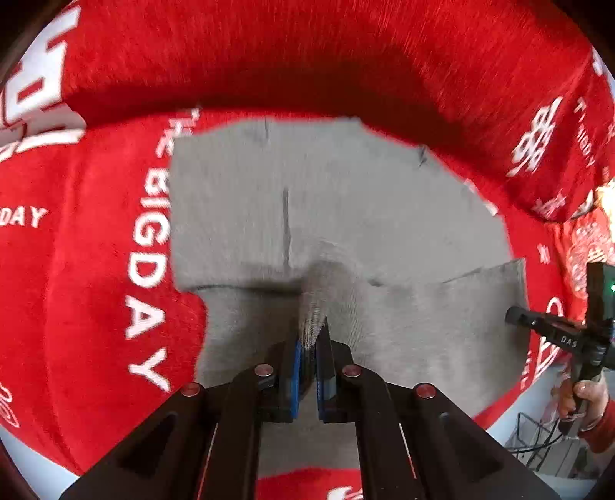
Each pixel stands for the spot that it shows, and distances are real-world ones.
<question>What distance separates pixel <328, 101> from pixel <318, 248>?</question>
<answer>199 millimetres</answer>
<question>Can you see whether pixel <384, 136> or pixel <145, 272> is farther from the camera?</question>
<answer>pixel <384, 136></answer>
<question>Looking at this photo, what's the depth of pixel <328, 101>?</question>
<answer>248 millimetres</answer>
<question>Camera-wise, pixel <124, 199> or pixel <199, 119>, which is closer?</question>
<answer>pixel <124, 199></answer>
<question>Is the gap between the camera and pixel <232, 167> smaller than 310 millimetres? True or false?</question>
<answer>true</answer>
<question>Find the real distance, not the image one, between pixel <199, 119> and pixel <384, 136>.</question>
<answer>251 millimetres</answer>
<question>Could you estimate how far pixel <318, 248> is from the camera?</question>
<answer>190 millimetres</answer>
